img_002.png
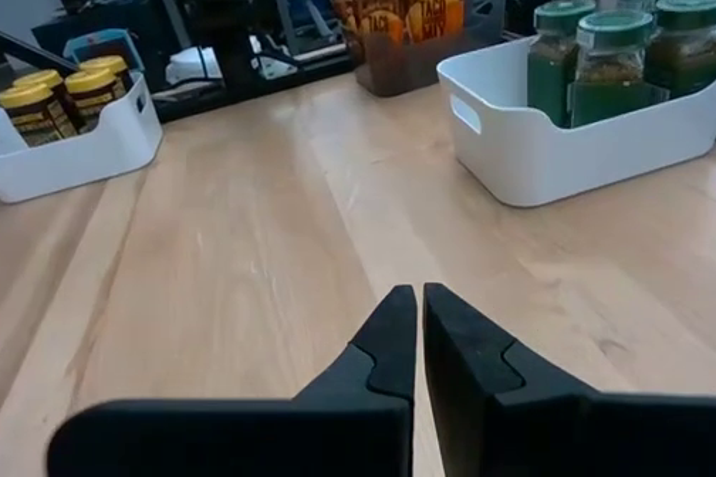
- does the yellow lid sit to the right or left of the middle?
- left
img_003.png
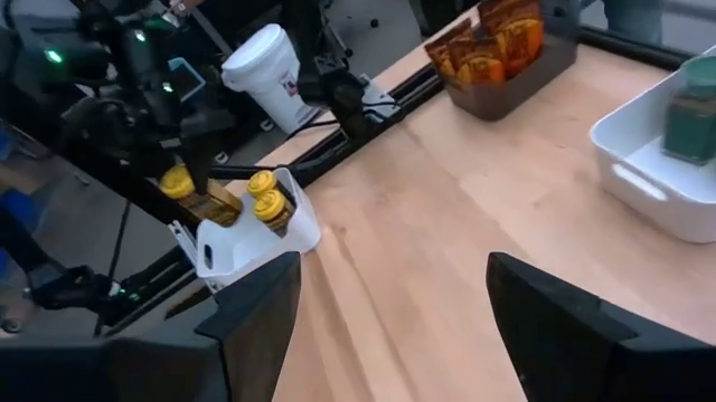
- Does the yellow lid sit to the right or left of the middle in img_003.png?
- left
